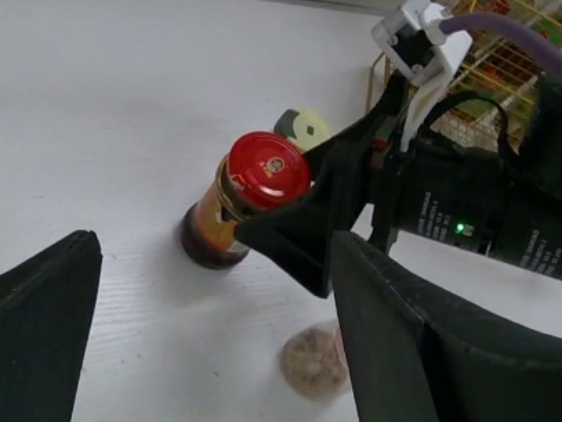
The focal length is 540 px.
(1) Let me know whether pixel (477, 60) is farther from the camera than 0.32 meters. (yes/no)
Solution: Yes
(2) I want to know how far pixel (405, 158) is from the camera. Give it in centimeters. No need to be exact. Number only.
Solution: 30
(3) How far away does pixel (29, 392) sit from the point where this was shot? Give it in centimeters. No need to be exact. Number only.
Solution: 10
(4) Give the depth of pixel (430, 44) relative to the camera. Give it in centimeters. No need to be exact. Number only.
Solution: 28
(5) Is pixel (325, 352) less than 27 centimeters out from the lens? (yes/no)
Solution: No
